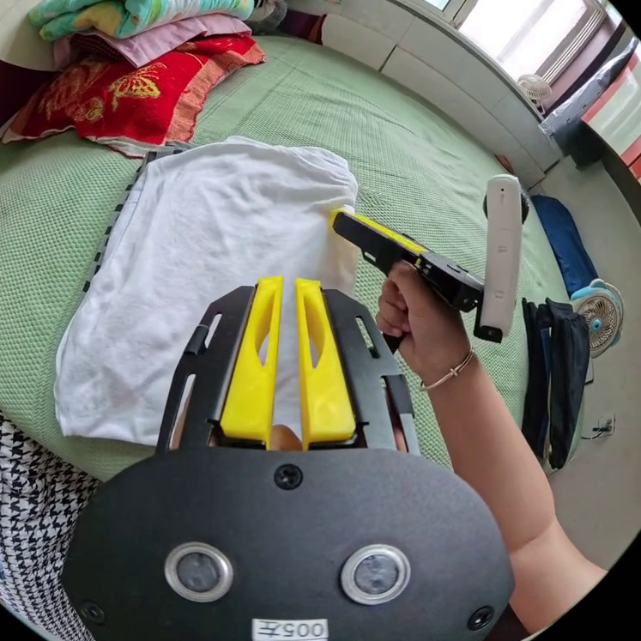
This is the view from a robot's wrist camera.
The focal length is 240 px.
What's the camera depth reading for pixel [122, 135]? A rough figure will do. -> 227 mm
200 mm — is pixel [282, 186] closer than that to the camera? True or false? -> false
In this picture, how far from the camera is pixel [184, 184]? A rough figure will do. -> 226 mm
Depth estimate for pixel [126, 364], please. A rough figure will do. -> 167 mm
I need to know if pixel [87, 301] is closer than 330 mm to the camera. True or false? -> true
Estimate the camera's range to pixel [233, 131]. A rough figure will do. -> 335 mm
